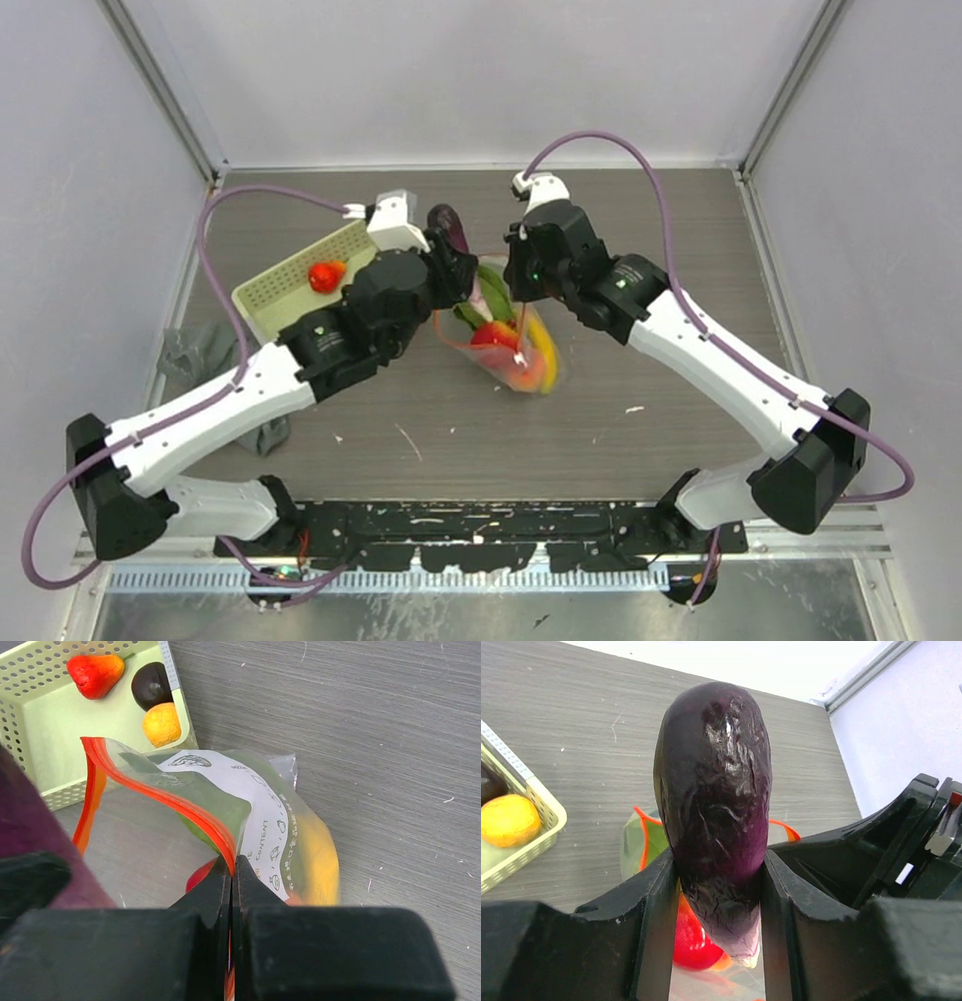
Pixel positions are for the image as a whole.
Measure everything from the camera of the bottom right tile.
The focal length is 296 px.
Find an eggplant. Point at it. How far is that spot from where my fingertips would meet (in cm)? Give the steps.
Where the fingertips would meet: pixel (717, 855), depth ≈ 14.9 cm
Eggplant: pixel (713, 784), depth ≈ 9.3 cm
Ahead = object depth - fingertip depth = 9.3 - 14.9 = -5.6 cm
Right of the fingertips ≈ 0.0 cm
Down from the fingertips ≈ -2.9 cm
Distance = √(ahead² + right² + down²) = √((-5.6)² + 0.0² + (-2.9)²) = 6.3 cm
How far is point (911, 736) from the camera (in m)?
0.658
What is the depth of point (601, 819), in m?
0.420
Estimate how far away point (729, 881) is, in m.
0.113
